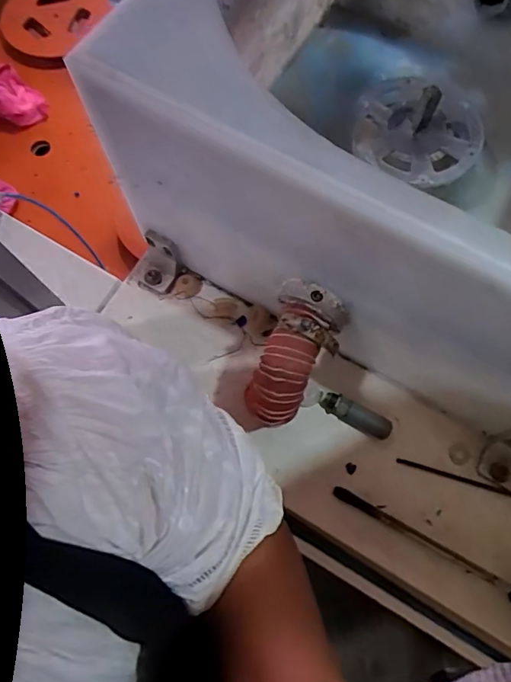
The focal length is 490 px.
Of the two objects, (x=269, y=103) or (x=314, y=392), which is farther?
(x=314, y=392)

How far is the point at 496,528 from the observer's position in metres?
0.474

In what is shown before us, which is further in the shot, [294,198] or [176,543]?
[294,198]

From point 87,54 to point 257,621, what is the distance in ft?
1.204

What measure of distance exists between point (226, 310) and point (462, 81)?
441 millimetres

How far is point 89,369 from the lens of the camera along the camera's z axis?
0.725ft

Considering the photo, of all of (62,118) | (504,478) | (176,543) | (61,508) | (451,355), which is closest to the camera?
(61,508)

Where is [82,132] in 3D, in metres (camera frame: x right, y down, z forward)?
(-0.408, -0.493, 1.134)

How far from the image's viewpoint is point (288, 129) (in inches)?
11.37

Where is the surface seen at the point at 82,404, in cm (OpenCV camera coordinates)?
(-7.3, 2.6, 21.4)

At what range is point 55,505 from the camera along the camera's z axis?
0.216 metres

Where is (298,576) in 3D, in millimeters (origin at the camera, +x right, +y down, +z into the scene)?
(27, 147, 328)

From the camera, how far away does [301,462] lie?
49.0cm

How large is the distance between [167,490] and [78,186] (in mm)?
1046

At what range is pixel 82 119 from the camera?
1132 mm

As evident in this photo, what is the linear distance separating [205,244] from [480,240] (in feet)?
0.884

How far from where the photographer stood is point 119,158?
385 millimetres

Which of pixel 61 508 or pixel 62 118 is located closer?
pixel 61 508

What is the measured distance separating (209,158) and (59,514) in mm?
225

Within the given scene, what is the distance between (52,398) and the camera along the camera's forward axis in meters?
0.212

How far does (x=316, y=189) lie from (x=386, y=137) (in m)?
0.275

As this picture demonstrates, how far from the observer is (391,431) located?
19.48 inches

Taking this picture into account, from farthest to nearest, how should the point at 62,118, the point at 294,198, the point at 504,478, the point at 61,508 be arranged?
the point at 62,118, the point at 504,478, the point at 294,198, the point at 61,508
